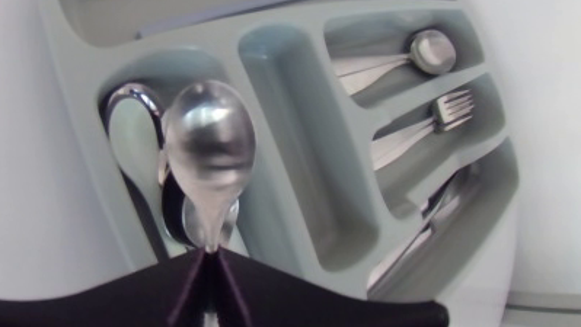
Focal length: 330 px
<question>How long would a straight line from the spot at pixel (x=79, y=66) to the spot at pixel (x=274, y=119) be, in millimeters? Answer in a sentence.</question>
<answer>They're about 102 millimeters apart.</answer>
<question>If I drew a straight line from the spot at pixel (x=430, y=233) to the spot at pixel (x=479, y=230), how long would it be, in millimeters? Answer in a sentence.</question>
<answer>They're about 47 millimeters apart.</answer>
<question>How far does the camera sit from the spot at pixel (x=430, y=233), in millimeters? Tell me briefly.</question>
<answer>Maybe 259 millimeters.</answer>
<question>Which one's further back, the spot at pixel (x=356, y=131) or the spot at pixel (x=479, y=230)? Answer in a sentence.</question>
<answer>The spot at pixel (x=479, y=230) is further away.</answer>
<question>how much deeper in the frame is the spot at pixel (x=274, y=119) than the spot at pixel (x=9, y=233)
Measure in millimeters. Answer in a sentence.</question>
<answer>That's about 70 millimeters.</answer>
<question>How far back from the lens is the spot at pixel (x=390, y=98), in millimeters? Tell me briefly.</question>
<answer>Approximately 226 millimeters.</answer>
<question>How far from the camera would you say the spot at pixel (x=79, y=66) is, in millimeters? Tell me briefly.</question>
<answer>109 millimeters from the camera.</answer>
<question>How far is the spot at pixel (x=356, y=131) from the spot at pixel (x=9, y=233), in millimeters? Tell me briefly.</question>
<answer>178 millimeters or so.</answer>
